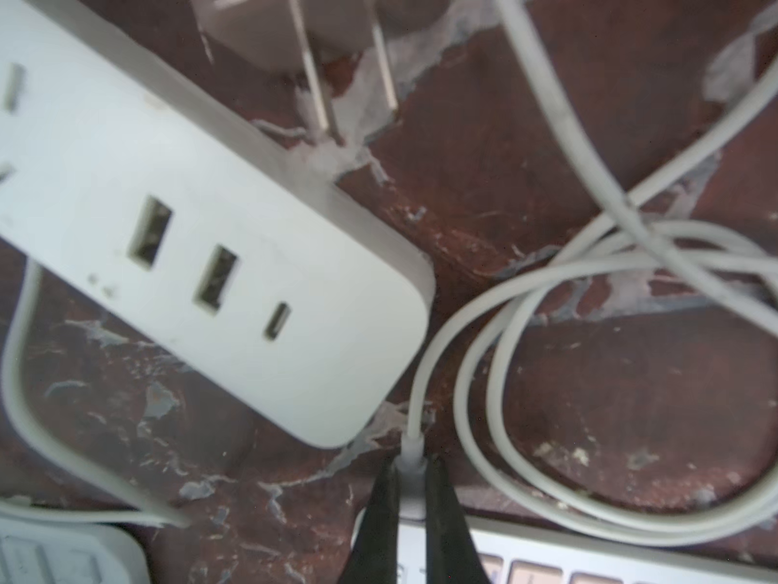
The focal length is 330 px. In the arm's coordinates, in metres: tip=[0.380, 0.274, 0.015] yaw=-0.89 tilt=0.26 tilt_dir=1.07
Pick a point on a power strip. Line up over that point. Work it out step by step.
Power strip: at (108, 169)
Spot straight below the gripper: (411, 474)
Gap right in the picture ≈ -0.052 m
Gap up in the picture ≈ 0.076 m
Picture right, in the arm's axes = (cos(yaw), sin(yaw)) = (cos(-0.89), sin(-0.89)) = (0.629, -0.777)
Picture up, in the arm's axes = (-sin(yaw), cos(yaw)) = (0.777, 0.629)
Move = gap right × picture right + gap up × picture up = -0.052 × (0.629, -0.777) + 0.076 × (0.777, 0.629) = (0.026, 0.088) m
Goal = tip + move = (0.380, 0.274) + (0.026, 0.088) = (0.406, 0.362) m
Distance to move = √(0.026² + 0.088²) = 0.092 m
Already lined up (within 0.02 m)? 0.092 ≥ 0.02, so no
